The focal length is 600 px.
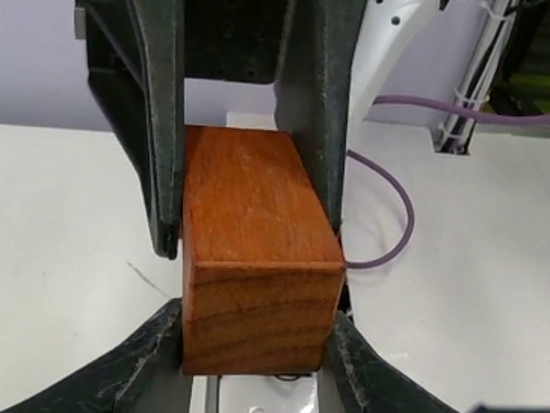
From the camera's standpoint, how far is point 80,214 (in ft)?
2.089

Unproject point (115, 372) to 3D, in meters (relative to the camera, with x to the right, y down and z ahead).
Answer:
(-0.026, 0.028, 0.097)

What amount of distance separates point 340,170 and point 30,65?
67.7cm

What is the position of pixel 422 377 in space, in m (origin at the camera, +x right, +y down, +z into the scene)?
(0.136, 0.158, 0.535)

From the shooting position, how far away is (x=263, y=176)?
0.143m

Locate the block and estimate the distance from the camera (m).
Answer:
(257, 250), 0.118 m

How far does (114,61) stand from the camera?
0.591 ft

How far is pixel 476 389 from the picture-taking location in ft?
1.740

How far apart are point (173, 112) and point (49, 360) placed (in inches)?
17.05

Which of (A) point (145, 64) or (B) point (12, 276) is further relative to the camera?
(B) point (12, 276)

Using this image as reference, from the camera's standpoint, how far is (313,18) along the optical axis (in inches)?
5.86

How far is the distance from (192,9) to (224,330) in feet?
0.343

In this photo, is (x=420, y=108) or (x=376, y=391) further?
(x=420, y=108)

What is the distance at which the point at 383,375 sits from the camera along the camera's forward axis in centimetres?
10.3

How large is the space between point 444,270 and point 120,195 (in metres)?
0.367

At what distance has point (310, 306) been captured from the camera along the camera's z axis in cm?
12.2

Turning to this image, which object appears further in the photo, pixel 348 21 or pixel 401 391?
pixel 348 21

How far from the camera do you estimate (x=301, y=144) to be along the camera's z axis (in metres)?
0.155
